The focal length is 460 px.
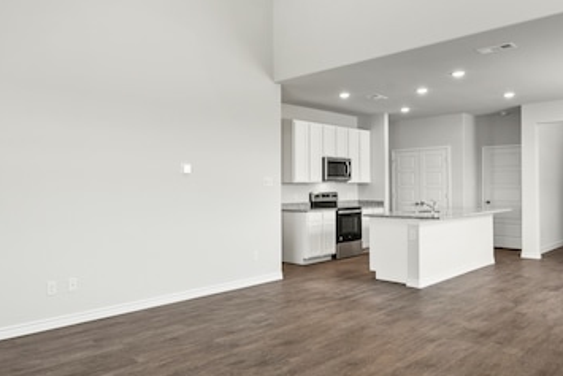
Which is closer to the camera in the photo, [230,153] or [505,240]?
[230,153]

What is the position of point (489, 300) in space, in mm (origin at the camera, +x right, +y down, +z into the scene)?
(2256, 1221, 5063)

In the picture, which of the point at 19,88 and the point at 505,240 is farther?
the point at 505,240

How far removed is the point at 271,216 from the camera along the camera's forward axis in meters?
6.20

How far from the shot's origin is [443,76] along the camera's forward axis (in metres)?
5.95

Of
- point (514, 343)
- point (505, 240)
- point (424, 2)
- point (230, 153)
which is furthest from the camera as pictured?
point (505, 240)

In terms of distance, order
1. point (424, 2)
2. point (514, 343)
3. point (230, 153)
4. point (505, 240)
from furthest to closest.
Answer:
point (505, 240)
point (230, 153)
point (424, 2)
point (514, 343)

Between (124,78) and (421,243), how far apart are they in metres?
3.89

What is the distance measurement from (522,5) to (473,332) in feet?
9.18

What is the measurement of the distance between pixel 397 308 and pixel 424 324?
0.55m

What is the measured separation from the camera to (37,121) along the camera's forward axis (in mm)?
4051

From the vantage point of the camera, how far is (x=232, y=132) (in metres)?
5.66

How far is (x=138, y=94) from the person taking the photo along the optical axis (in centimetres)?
476

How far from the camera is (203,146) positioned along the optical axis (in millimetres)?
5347

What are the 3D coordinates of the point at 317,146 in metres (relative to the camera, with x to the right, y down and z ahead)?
(0.62, -0.72, 7.92)

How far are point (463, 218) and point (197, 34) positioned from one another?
4253mm

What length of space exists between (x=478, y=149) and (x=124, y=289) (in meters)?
7.85

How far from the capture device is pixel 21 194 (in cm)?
396

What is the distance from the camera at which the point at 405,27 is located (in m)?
4.69

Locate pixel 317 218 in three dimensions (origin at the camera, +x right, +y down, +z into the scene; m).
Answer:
(0.60, 0.49, 7.62)

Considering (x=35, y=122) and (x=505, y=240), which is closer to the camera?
(x=35, y=122)

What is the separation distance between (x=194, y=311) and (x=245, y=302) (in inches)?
24.0

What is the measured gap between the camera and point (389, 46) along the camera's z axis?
4.85 m
